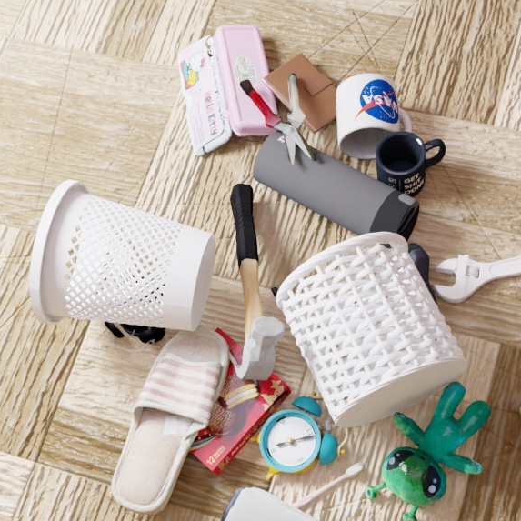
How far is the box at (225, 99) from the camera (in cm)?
130.5
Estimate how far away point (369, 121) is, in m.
1.20
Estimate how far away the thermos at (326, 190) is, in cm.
120.8
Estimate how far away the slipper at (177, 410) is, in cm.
110.7
